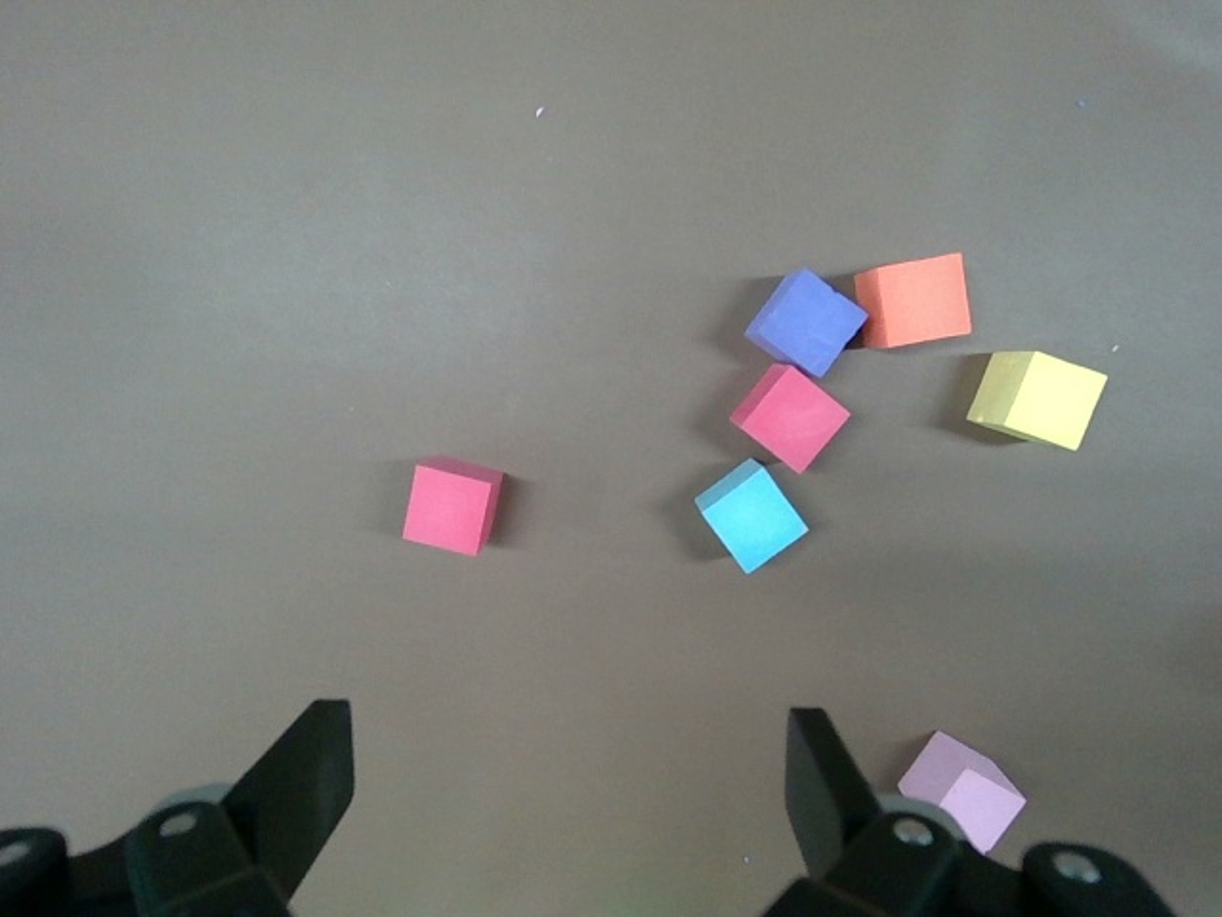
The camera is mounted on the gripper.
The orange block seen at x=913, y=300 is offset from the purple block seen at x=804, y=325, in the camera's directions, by 8 centimeters right, 2 centimeters up and 1 centimeter back.
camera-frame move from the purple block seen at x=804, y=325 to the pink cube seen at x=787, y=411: 1 centimeter left, 6 centimeters down and 1 centimeter forward
